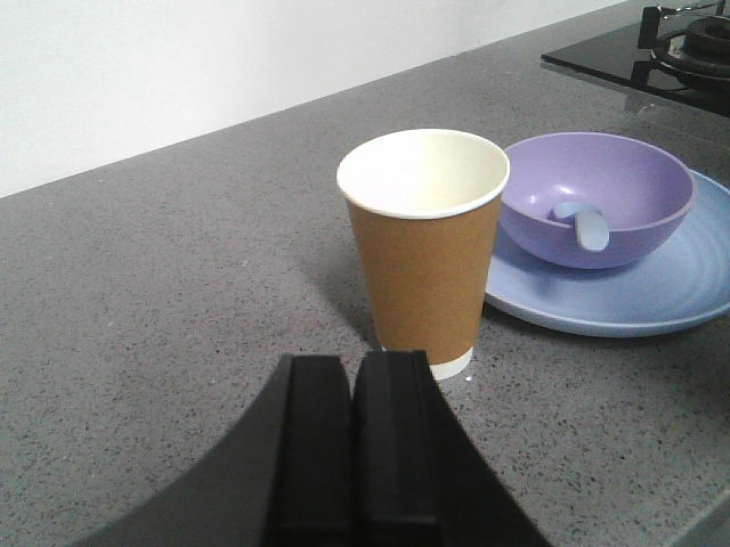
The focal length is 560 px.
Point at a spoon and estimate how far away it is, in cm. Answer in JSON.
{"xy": [584, 222], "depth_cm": 35.6}
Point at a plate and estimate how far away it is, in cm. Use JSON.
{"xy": [640, 300], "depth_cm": 36.9}
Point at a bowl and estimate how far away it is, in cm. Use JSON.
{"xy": [595, 196], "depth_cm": 45.1}
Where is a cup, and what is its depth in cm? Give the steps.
Position in the image: (426, 251)
Edges: (355, 236), (488, 263)
Apparent size = √((488 - 355)² + (263 - 236)²) = 136 px
Physical size ≈ 7.1 cm
Depth = focal length × physical size / apparent size = 560 × 7.1 / 136 = 29.2 cm
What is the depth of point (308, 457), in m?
0.081
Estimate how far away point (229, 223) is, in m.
0.511
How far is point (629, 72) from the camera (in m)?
0.677
